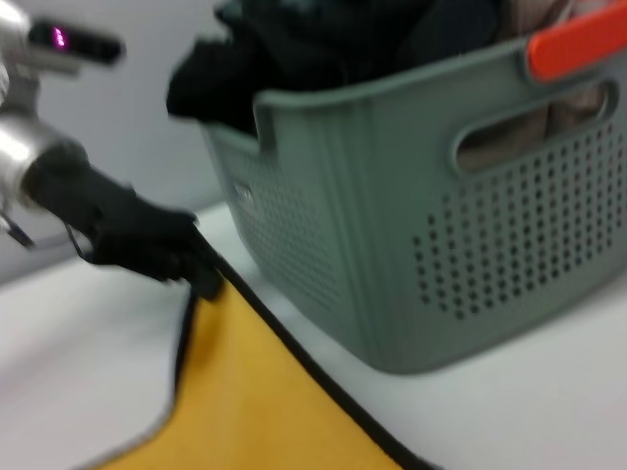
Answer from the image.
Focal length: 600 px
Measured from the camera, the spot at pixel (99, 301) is 63.9 centimetres away.
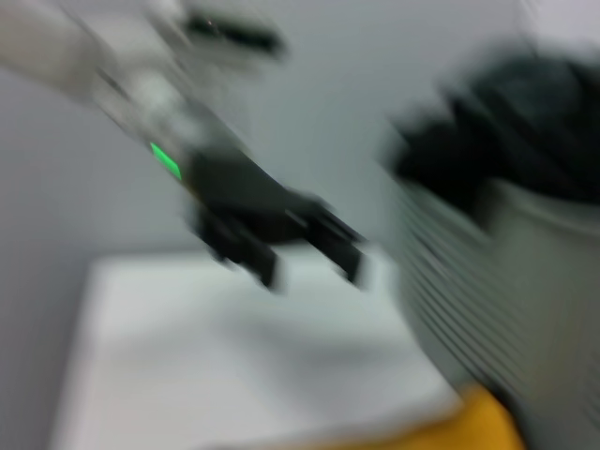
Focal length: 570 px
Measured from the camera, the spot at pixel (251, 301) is 66.9 centimetres away.
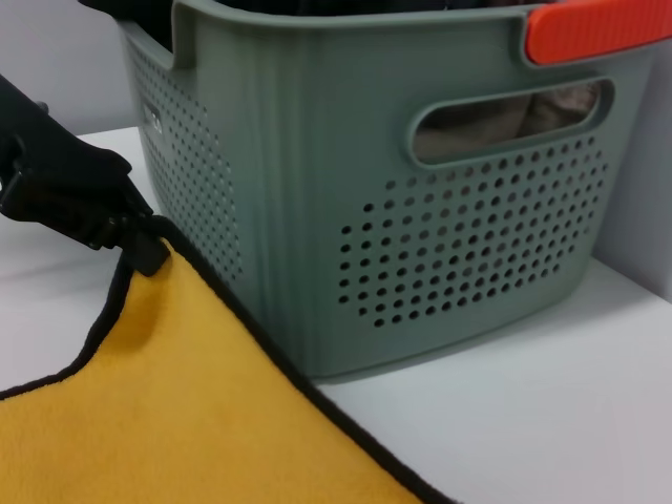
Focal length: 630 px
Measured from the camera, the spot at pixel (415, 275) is 36.1 centimetres away.
